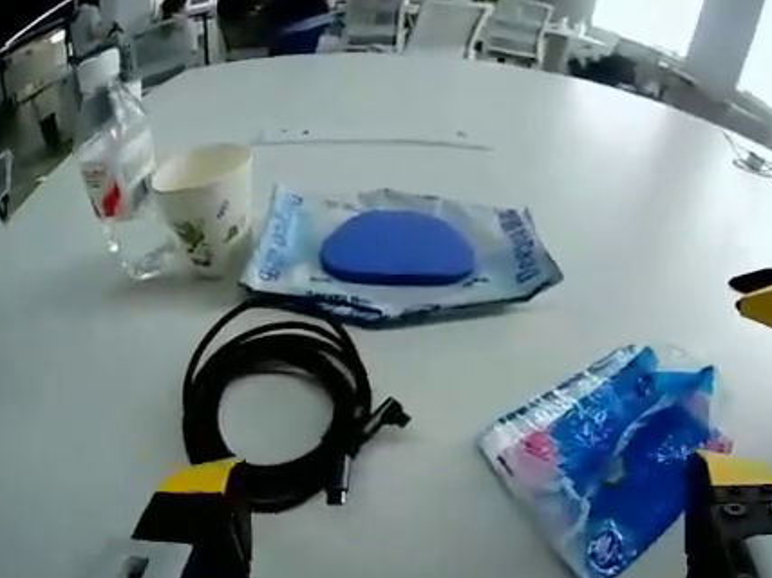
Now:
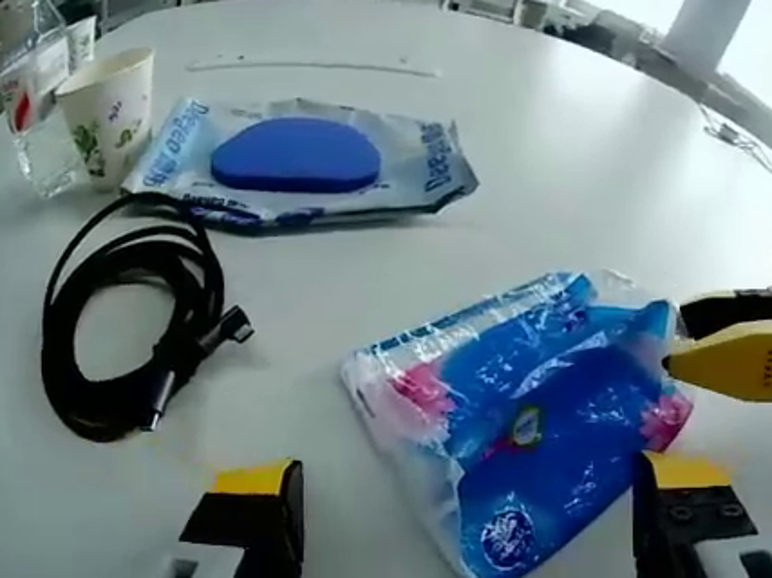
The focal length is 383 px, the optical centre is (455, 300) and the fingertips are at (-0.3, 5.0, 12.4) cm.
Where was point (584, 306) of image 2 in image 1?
[650, 371]
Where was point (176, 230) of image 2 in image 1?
[308, 325]
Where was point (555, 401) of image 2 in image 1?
[636, 450]
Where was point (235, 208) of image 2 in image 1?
[359, 304]
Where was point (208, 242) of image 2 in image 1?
[350, 340]
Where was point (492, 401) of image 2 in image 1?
[599, 459]
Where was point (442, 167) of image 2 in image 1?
[529, 260]
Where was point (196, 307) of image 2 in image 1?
[361, 404]
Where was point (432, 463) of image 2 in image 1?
[563, 504]
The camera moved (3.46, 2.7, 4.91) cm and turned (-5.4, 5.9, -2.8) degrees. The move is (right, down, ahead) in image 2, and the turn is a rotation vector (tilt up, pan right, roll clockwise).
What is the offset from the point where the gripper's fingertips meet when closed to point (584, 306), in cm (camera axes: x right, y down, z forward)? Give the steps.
In image 1: (650, 371)
Lens distortion: too large to triangulate
Depth by eye ≈ 18.5 cm
Right of the camera ≈ 6.5 cm
Down from the camera ≈ 0.3 cm
Offset = (right, down, depth) − fingertips = (6.5, 0.3, 18.5) − (-0.3, 5.0, 12.4) = (6.8, -4.7, 6.1) cm
If I closed now, would that point be between the fingertips? no
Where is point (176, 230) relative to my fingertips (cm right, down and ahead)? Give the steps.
In image 1: (308, 325)
Lens distortion: too large to triangulate
Depth by eye ≈ 15.6 cm
Right of the camera ≈ -14.4 cm
Down from the camera ≈ -3.6 cm
Offset = (right, down, depth) − fingertips = (-14.4, -3.6, 15.6) − (-0.3, 5.0, 12.4) = (-14.1, -8.6, 3.2) cm
If I closed now, would that point be between the fingertips? no
